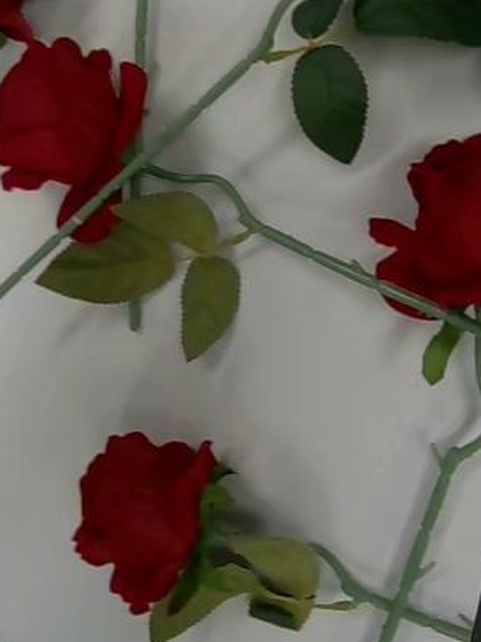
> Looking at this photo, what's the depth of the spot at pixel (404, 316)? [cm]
Somewhere near 31.8 centimetres.
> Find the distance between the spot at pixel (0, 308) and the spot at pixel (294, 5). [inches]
Around 9.6 inches, point to point.
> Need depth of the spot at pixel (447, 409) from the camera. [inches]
Around 12.5 inches.
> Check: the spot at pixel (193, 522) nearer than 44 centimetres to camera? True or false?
True.
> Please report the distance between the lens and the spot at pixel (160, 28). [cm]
33.0 centimetres, roughly.
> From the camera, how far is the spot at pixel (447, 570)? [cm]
Close to 33.2 centimetres.
